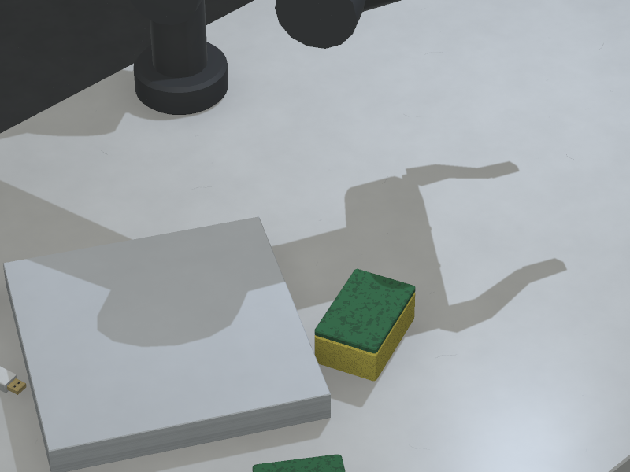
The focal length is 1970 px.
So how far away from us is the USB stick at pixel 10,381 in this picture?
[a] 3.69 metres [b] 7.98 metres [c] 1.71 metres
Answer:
c
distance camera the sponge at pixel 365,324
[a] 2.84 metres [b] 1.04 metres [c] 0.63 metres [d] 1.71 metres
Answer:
d
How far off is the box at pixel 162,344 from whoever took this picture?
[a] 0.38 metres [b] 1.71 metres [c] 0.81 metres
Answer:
b
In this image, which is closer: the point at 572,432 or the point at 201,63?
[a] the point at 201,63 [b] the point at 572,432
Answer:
b
